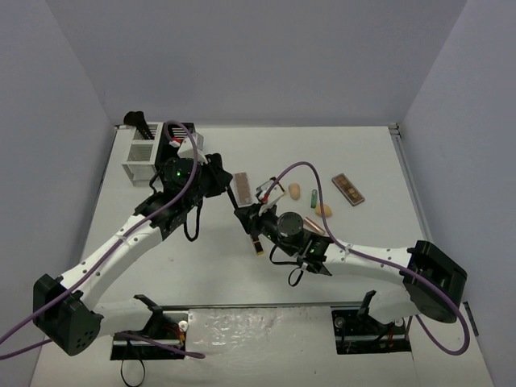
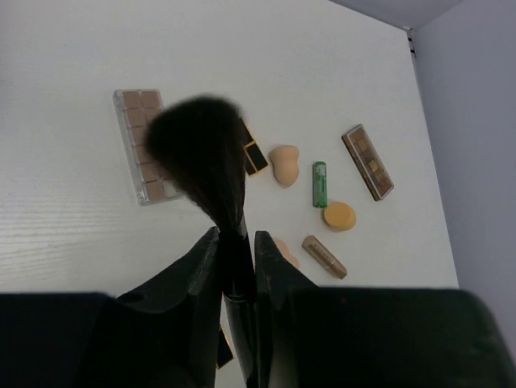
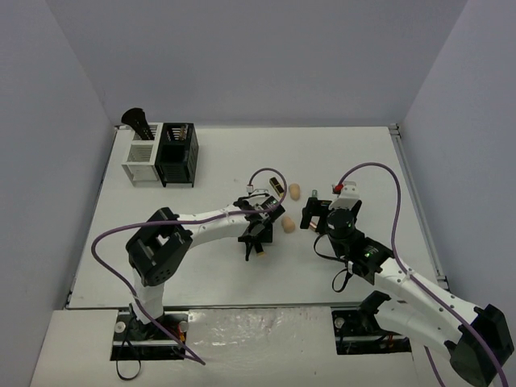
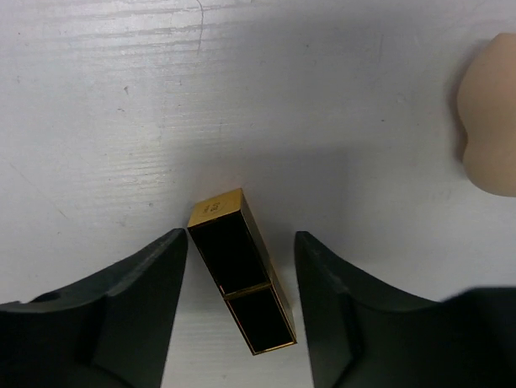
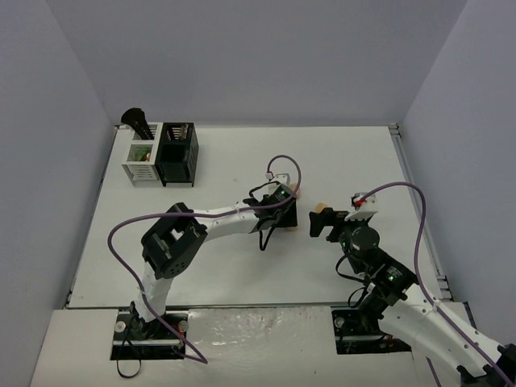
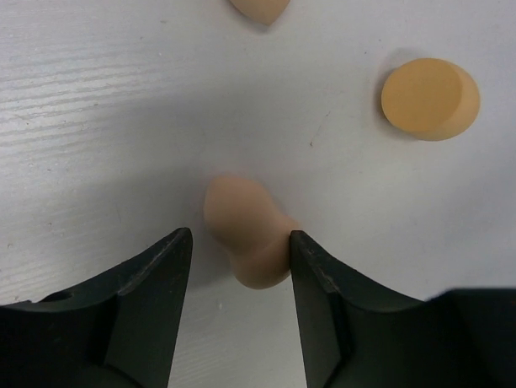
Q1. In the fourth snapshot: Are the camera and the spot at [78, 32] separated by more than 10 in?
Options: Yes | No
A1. No

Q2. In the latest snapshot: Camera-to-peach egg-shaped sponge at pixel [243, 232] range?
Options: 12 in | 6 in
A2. 6 in

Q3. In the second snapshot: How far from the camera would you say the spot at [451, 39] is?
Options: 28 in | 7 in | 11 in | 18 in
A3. 28 in

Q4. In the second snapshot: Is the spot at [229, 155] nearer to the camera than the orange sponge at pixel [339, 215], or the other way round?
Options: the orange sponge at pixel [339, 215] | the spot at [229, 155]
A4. the spot at [229, 155]

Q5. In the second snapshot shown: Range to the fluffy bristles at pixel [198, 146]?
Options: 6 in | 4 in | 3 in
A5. 4 in

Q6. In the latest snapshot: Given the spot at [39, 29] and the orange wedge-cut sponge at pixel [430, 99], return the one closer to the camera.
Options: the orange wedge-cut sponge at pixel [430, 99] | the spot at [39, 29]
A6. the spot at [39, 29]

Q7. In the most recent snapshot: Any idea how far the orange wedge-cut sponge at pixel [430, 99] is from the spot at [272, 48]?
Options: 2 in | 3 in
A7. 3 in

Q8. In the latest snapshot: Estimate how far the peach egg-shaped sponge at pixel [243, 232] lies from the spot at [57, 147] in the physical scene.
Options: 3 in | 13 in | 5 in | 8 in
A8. 3 in

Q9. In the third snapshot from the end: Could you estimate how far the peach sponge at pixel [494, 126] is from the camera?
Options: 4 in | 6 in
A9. 4 in

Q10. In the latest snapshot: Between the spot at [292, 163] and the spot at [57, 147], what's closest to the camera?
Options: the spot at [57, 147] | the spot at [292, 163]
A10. the spot at [57, 147]

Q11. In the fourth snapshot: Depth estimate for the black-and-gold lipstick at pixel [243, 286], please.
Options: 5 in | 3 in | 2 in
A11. 5 in

